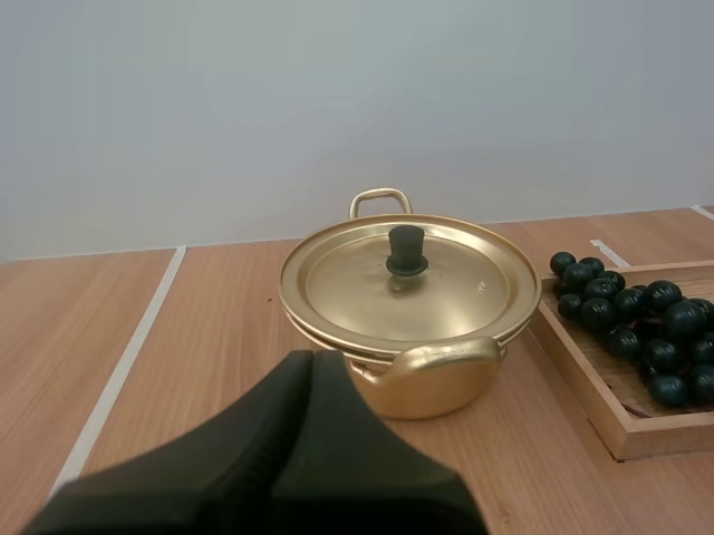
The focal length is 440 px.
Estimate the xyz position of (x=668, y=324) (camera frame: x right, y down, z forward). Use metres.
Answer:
(0.186, 0.036, 0.263)

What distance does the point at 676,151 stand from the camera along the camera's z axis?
0.494m

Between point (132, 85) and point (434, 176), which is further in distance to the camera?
point (434, 176)

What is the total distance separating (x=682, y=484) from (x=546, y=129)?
0.353 meters

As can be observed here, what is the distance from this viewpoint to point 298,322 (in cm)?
25.4

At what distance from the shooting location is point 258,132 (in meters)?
0.435

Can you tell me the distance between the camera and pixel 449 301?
263mm

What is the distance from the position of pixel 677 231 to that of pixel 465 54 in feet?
1.020

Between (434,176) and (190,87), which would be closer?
(190,87)

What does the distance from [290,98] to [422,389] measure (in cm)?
31.1

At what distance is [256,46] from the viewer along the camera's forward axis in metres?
0.394

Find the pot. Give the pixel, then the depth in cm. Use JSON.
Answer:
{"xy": [435, 385], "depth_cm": 24.2}

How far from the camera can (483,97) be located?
43.9cm

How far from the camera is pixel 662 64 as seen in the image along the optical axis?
0.440 m

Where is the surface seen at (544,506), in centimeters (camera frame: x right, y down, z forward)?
(9.5, 12.7, 22.6)

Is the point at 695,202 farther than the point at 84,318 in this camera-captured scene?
Yes

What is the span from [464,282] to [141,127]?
34.9cm

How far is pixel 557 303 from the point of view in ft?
1.190
